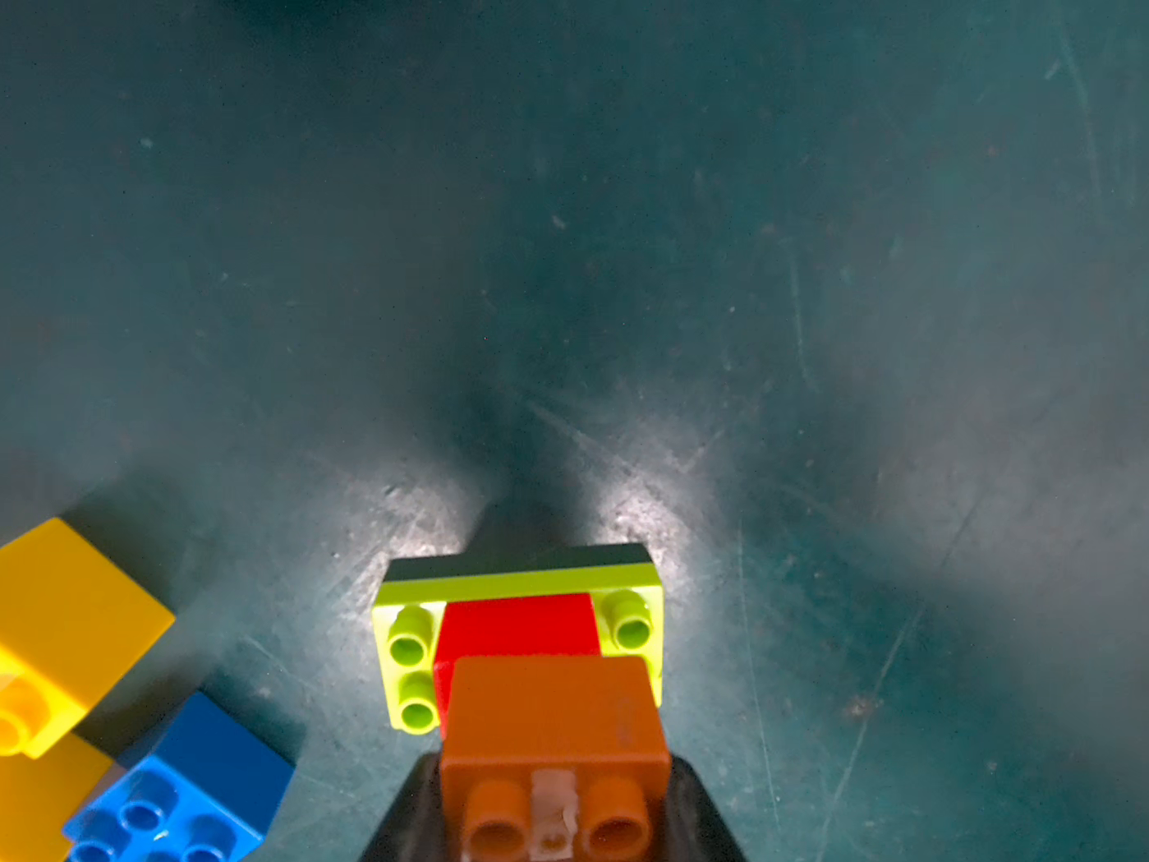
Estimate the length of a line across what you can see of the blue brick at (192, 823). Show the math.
True span ≈ 3.1 cm
Edge pixels: (127, 770), (238, 861)
Span in pixels = √((238 − 127)² + (861 − 770)²) = 144 px
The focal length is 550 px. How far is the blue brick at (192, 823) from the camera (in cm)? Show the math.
Depth = focal length × true span / span in pixels = 550 × 3.1 / 144 = 11.8 cm
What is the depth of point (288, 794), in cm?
14.3
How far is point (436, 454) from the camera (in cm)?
11.5
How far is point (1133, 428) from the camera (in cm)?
11.8
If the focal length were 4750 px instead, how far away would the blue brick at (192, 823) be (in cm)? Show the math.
Depth = focal length × true span / span in pixels = 4750 × 3.1 / 144 = 102.3 cm
